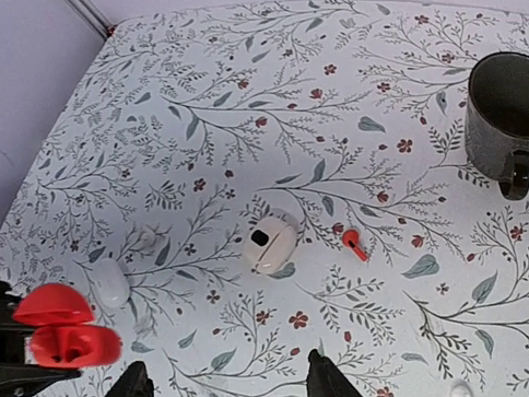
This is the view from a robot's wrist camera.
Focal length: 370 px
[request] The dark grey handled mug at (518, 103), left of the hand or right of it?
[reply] Right.
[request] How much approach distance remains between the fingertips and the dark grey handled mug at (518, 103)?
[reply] 8.3 inches.
